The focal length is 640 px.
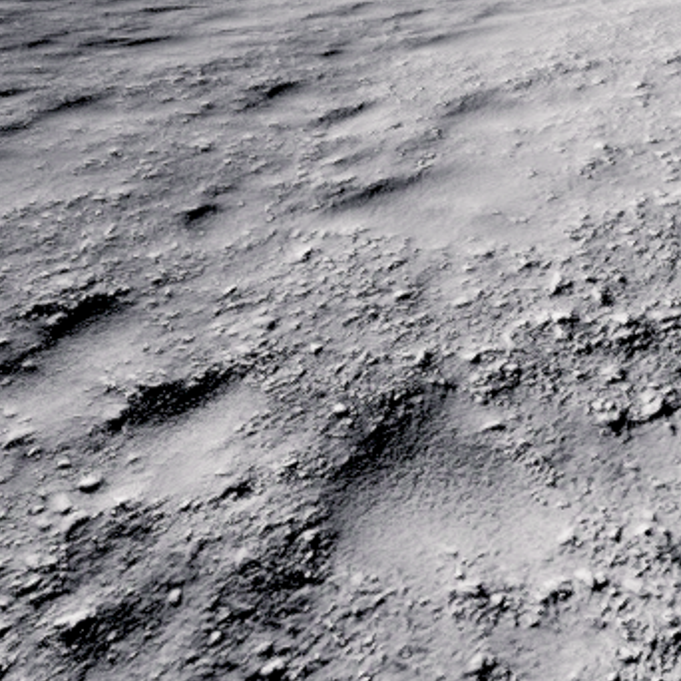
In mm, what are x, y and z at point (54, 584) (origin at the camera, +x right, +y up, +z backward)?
(-1143, -977, -2513)

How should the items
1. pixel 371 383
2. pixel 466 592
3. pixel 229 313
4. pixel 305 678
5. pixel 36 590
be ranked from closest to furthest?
1. pixel 305 678
2. pixel 466 592
3. pixel 36 590
4. pixel 371 383
5. pixel 229 313

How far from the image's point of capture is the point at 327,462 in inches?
111

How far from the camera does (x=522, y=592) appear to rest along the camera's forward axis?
2239mm

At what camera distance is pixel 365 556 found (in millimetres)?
2432

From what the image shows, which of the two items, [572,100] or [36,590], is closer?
[36,590]

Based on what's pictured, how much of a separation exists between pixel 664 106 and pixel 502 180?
1683 mm

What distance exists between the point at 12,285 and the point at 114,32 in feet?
21.6

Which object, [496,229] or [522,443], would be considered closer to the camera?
[522,443]

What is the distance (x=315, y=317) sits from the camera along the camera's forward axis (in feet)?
12.1

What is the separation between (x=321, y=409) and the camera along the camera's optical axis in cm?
310

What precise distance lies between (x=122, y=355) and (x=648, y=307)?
2866 millimetres

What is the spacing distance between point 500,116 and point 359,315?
116 inches

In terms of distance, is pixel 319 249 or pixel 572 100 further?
pixel 572 100

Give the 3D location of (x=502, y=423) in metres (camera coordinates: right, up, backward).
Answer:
(0.73, -0.38, -2.87)

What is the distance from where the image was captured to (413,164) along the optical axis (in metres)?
5.12

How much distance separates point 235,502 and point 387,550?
70 centimetres

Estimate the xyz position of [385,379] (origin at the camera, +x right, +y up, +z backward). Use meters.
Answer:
(0.22, -0.20, -3.21)

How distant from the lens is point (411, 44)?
7906mm

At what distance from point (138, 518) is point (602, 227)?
10.3ft

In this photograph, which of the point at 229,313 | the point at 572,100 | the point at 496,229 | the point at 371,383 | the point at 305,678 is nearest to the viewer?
the point at 305,678

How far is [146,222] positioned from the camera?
4.78 m

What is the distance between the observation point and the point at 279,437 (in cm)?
299
